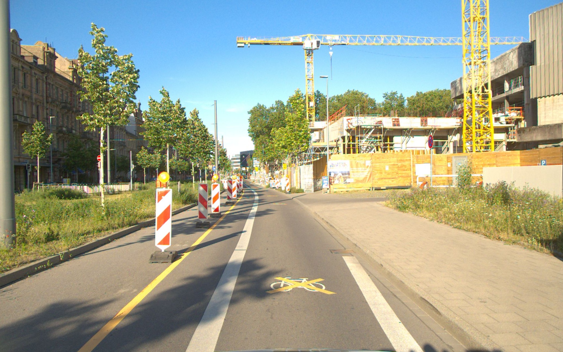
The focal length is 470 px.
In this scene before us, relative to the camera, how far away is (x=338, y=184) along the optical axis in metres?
36.3

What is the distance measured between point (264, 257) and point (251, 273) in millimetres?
1574

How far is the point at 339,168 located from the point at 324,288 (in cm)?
2991

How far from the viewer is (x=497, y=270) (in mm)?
7057

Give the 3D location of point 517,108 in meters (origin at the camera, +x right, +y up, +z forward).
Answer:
(27.36, 7.32, 56.01)

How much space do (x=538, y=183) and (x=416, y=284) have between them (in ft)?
37.2

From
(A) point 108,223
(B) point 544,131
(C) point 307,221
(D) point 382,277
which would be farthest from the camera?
(B) point 544,131

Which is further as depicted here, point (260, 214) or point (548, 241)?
point (260, 214)

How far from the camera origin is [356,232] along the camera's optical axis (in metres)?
12.1

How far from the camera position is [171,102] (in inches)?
981

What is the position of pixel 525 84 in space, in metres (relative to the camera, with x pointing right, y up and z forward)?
(28.67, 10.17, 56.84)

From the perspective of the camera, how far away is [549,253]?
818cm

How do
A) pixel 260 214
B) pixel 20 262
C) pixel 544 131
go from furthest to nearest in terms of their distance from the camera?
pixel 544 131 → pixel 260 214 → pixel 20 262

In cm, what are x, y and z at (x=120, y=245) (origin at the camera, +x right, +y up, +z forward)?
(-377, -156, 1078)

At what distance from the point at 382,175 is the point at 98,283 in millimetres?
31162

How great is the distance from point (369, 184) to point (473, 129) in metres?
19.9

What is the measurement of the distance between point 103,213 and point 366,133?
140ft

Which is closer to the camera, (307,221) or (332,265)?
(332,265)

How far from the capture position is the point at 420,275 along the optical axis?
6995mm

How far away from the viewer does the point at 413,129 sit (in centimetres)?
5317

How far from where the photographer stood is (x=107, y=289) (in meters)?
6.56

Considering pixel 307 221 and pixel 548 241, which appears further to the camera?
pixel 307 221

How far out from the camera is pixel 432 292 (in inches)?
237
